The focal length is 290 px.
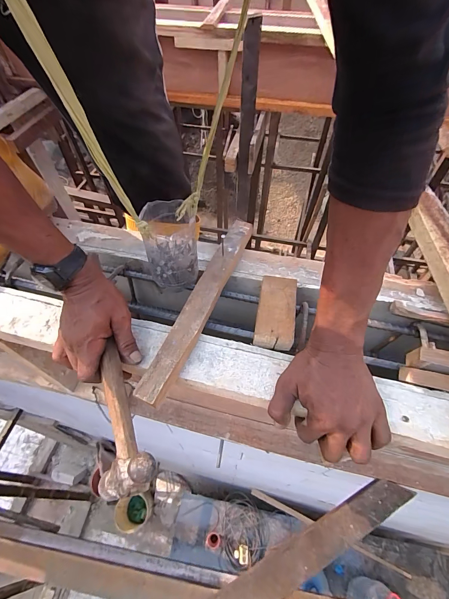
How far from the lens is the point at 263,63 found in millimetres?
1246

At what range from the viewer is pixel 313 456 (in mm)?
635

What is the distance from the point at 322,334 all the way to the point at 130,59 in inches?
17.00

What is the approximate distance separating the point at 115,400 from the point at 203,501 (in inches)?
99.28

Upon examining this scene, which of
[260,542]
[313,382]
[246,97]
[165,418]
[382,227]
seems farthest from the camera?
[260,542]

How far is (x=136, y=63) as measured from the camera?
0.397 metres

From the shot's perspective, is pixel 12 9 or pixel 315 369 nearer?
pixel 12 9

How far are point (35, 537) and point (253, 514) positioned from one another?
58.84 inches

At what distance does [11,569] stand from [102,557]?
404mm

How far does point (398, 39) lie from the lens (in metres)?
0.183

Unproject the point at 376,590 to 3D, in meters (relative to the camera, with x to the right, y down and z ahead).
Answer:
(0.955, 1.826, 1.846)

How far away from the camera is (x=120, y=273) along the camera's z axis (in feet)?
1.544

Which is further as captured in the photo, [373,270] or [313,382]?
[313,382]

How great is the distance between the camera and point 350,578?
196.8cm

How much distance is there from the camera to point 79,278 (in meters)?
0.346

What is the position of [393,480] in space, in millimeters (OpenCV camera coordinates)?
(348, 373, 605)

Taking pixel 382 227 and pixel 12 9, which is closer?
pixel 12 9

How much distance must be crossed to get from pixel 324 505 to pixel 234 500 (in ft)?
2.516

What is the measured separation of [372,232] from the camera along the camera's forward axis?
266 mm

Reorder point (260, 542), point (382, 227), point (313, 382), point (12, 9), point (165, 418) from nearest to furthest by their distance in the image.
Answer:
point (12, 9)
point (382, 227)
point (313, 382)
point (165, 418)
point (260, 542)

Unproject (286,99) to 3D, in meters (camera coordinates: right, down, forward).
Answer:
(0.275, -0.881, 1.297)

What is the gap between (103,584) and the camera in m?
1.264

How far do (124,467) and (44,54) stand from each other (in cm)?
32.4
